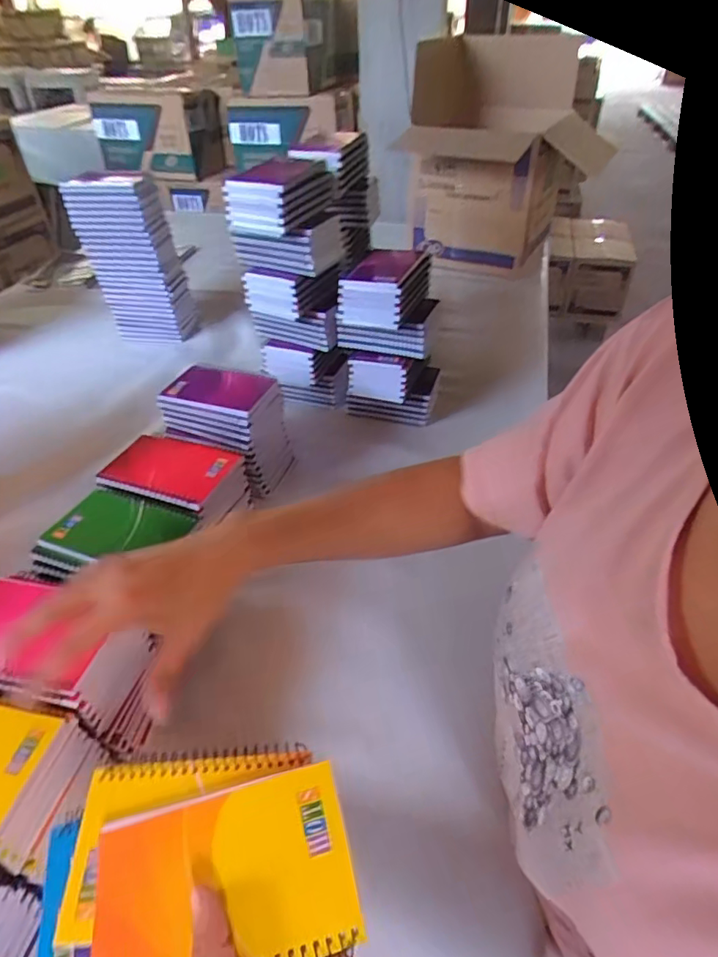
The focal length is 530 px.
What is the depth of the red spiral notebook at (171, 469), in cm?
57.1
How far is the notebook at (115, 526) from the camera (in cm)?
51.3
